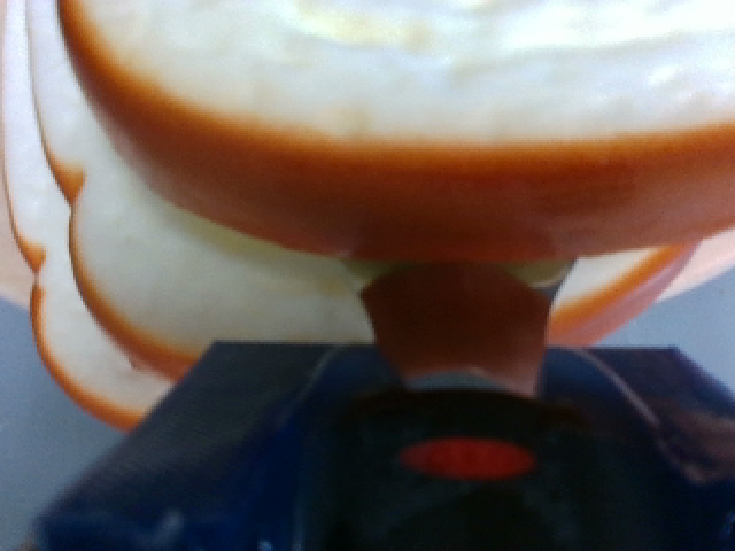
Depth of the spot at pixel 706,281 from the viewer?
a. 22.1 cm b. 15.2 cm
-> b
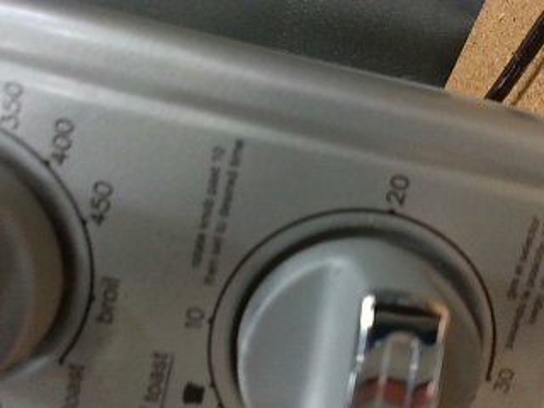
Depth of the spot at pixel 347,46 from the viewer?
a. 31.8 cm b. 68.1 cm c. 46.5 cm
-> a
